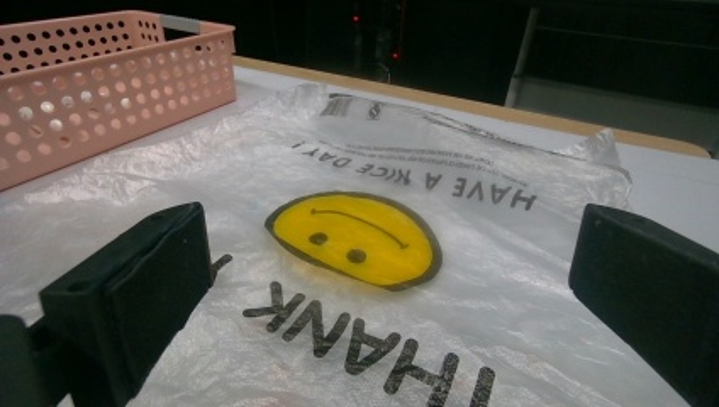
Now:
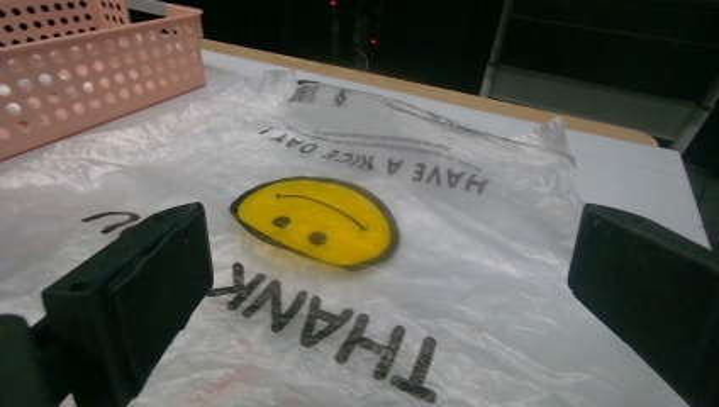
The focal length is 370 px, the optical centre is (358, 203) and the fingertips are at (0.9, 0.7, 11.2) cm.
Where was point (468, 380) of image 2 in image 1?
out of view
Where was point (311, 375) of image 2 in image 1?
out of view
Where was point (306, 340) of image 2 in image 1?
[351, 366]
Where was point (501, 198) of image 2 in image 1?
[550, 214]
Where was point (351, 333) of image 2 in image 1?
[400, 360]
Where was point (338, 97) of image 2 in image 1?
[372, 110]
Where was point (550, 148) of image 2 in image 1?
[599, 161]
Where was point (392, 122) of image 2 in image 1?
[430, 136]
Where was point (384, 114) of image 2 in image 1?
[420, 127]
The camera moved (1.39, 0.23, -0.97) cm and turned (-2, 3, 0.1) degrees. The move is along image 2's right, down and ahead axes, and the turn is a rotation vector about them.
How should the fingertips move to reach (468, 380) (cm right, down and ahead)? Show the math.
Match in image 1: out of view, so can't triangulate
Depth by eye ≈ 16.9 cm
Right of the camera = (x − centre x) × depth / focal length = (468 − 358) × 16.9 / 370 = 5.0 cm
Down from the camera = (y − centre y) × depth / focal length = (380 − 203) × 16.9 / 370 = 8.1 cm
From the fingertips = (right, down, depth) − fingertips = (5.0, 8.1, 16.9) − (0.9, 0.7, 11.2) = (4.1, 7.4, 5.7) cm
Is that point where the fingertips would close? no
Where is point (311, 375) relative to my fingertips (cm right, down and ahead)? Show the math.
Match in image 1: out of view, so can't triangulate
Depth by eye ≈ 16.8 cm
Right of the camera = (x − centre x) × depth / focal length = (311 − 358) × 16.8 / 370 = -2.1 cm
Down from the camera = (y − centre y) × depth / focal length = (375 − 203) × 16.8 / 370 = 7.8 cm
From the fingertips = (right, down, depth) − fingertips = (-2.1, 7.8, 16.8) − (0.9, 0.7, 11.2) = (-3.0, 7.1, 5.6) cm
Is that point where the fingertips would close? no
